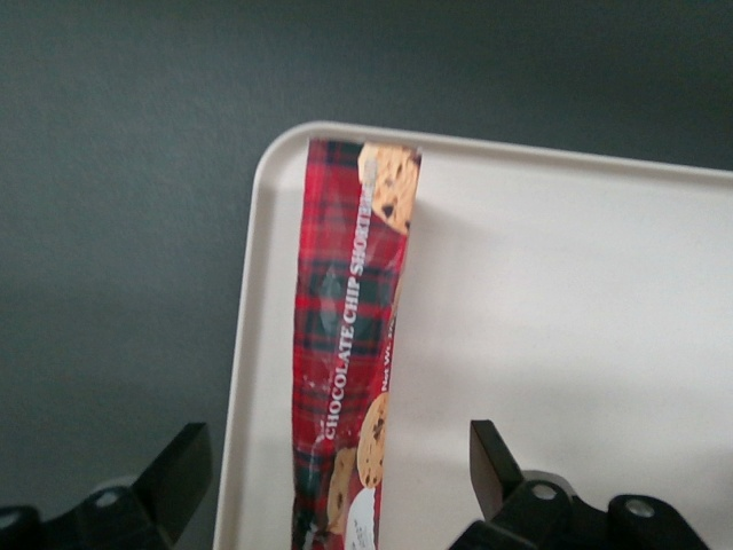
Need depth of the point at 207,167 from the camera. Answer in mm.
232 millimeters.

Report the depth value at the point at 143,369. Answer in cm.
23.3 centimeters.

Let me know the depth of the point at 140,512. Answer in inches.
3.9 inches.

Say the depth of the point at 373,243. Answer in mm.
145 millimeters.

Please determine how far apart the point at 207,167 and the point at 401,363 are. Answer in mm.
144 millimeters.

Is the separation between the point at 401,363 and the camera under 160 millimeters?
No.

